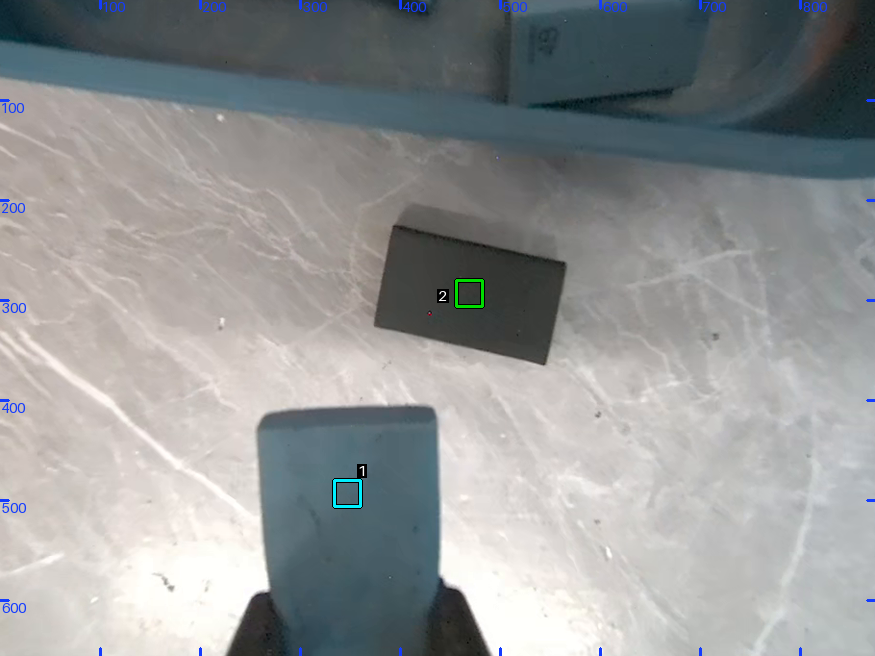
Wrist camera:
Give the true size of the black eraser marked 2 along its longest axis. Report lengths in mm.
44 mm

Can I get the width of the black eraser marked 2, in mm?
24 mm

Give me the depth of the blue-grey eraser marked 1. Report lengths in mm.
86 mm

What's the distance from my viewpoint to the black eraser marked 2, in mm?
162 mm

